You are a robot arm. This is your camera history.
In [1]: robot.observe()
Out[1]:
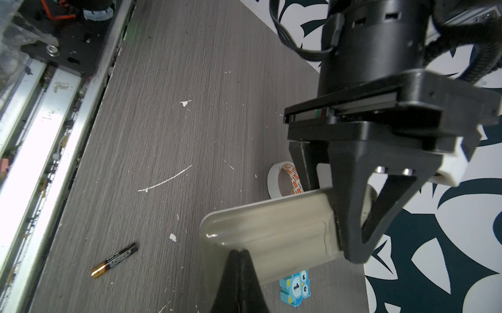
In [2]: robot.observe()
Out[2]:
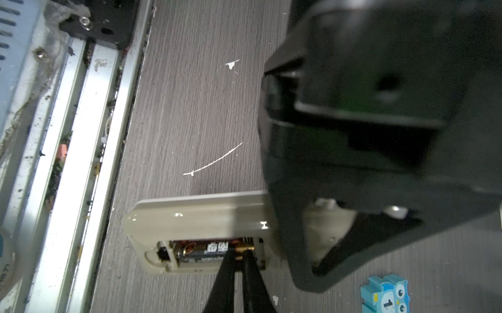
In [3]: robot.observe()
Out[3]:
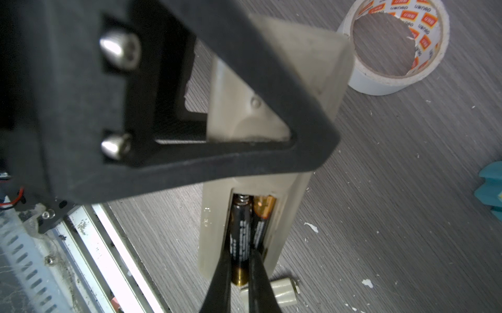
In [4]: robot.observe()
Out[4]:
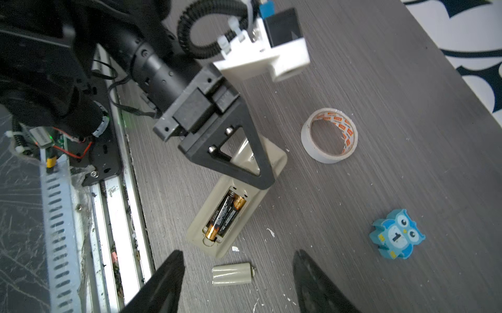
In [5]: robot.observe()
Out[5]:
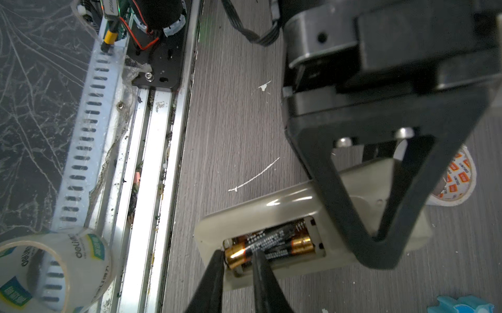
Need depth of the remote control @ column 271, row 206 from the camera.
10.2 cm
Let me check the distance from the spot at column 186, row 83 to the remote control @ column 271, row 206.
20.8 cm
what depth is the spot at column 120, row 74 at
23.2 cm
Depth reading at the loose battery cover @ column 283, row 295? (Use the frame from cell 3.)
17.7 cm
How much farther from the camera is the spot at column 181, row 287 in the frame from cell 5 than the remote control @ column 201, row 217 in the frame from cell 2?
11.5 cm
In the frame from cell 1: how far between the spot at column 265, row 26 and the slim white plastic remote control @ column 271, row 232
54.1 cm
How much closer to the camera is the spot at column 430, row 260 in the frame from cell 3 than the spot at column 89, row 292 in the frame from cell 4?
6.2 cm
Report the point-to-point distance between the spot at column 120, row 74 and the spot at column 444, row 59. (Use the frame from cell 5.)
29.2 cm
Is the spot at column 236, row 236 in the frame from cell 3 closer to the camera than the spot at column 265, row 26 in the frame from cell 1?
yes
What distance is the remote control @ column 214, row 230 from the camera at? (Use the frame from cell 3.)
8.4 cm
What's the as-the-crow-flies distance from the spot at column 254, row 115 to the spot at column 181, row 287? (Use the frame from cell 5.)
21.8 cm
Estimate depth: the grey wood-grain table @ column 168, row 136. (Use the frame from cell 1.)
26.1 cm
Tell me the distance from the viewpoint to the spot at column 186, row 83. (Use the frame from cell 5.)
24.2 cm
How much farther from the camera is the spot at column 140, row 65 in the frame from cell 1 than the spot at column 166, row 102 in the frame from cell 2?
5.7 cm
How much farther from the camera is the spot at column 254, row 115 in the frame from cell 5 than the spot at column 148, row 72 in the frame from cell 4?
9.6 cm
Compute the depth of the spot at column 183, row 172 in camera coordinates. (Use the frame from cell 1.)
26.3 cm
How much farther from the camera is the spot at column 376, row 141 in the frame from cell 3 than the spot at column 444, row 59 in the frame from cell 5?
13.0 cm
